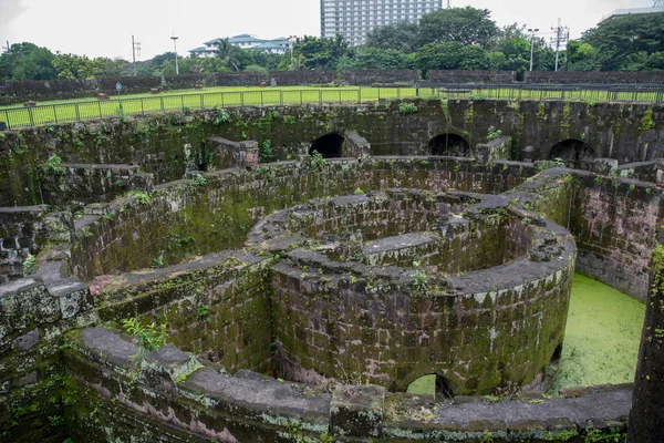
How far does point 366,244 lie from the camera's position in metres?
10.9

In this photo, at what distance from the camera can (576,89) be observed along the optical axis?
23.6 metres

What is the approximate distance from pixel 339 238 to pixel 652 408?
23.6 ft

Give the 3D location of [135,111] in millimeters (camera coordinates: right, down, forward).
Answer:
(-7628, -4276, 21406)

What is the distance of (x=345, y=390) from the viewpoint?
17.6 ft

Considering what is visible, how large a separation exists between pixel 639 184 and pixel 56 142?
16987 millimetres

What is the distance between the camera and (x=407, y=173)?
1802 centimetres

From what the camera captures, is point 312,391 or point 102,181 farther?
point 102,181

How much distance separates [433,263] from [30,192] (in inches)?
483

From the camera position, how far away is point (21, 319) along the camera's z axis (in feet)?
20.5

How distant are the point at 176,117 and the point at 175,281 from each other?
524 inches

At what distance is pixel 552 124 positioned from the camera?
72.6 feet

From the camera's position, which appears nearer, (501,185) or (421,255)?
(421,255)

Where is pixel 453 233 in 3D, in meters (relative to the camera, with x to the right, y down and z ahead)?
(2.55, 0.24, 11.61)

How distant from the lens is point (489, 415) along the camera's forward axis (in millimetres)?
5277

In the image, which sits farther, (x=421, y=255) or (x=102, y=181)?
(x=102, y=181)

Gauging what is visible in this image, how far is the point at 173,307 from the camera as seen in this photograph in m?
8.33

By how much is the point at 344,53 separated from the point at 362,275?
5532 centimetres

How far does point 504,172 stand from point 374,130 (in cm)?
749

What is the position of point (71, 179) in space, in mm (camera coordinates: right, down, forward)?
(-7539, -1200, 15945)

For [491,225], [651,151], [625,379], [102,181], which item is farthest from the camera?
[651,151]

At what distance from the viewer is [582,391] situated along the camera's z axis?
5770mm

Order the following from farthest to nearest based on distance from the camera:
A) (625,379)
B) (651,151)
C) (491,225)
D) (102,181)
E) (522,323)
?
1. (651,151)
2. (102,181)
3. (491,225)
4. (625,379)
5. (522,323)
